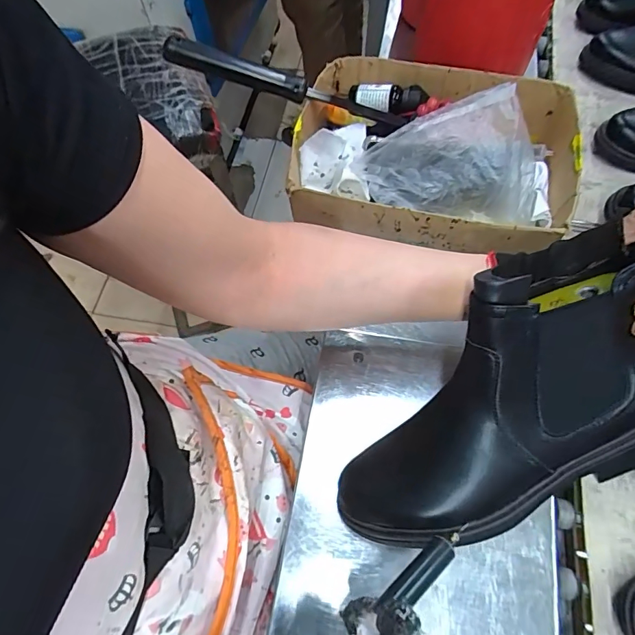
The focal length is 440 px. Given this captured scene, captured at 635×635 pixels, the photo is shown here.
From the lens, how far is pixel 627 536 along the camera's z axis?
404 millimetres

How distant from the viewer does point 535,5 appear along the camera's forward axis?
458 millimetres

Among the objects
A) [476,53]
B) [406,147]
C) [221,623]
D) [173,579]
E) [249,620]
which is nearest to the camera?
[173,579]

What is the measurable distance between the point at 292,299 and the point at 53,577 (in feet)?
0.70

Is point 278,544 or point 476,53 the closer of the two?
point 278,544

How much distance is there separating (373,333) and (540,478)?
0.21 meters

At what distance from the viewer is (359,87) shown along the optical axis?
50.3 centimetres

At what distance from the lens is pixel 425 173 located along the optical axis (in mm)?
423

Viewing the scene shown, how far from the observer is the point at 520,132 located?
0.41m

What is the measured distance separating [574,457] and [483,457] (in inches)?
2.60

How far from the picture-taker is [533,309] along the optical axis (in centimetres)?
28.8

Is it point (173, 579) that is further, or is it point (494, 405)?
point (494, 405)

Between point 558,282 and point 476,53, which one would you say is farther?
point 476,53

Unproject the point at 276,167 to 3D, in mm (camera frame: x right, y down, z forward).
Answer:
(-153, -551, 1621)

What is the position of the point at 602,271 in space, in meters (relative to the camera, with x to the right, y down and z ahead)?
(0.203, -0.033, 0.315)

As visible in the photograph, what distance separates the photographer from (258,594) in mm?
370

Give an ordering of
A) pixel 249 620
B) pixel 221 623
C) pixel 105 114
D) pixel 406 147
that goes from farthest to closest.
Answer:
pixel 406 147
pixel 249 620
pixel 221 623
pixel 105 114

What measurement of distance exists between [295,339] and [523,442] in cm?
27.2

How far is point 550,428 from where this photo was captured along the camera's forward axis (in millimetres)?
316

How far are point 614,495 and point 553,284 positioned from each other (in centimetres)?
24.2

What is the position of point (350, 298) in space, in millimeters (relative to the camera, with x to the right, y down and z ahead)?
(25, -14, 331)

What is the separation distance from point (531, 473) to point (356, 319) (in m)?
0.17

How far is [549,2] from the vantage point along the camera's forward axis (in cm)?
46.4
